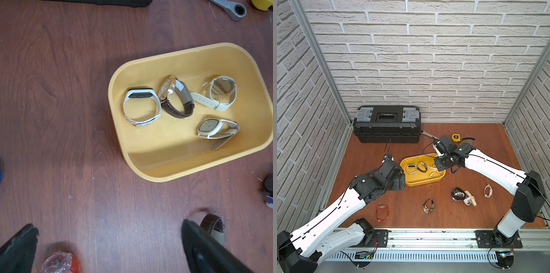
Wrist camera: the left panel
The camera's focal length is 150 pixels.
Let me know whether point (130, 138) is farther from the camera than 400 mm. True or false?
False
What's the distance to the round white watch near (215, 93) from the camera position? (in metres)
~0.324 m
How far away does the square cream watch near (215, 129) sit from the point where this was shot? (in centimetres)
~27.8 cm
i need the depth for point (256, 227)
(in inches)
~12.0 in
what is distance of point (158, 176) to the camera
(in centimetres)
~22.9 cm
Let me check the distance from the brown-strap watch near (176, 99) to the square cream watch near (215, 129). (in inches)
~3.3 in
